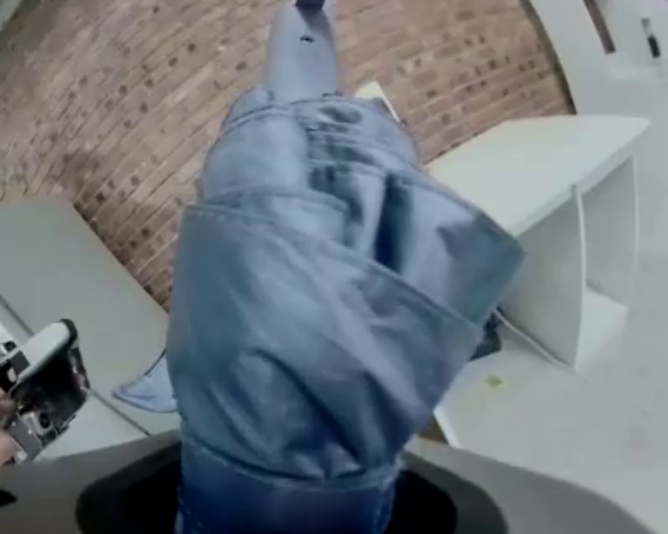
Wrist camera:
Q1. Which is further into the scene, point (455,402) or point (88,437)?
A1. Point (455,402).

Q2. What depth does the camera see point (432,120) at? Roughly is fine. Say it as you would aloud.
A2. Nine hundred twenty-two millimetres.

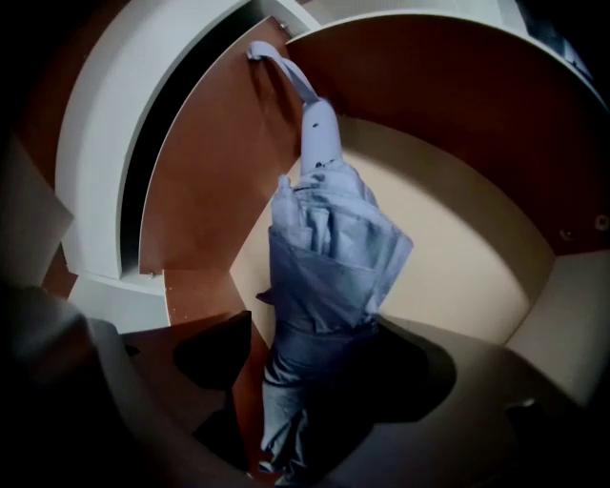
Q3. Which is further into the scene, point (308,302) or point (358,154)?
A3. Point (358,154).

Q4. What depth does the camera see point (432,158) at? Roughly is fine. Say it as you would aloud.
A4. Ninety-five millimetres.

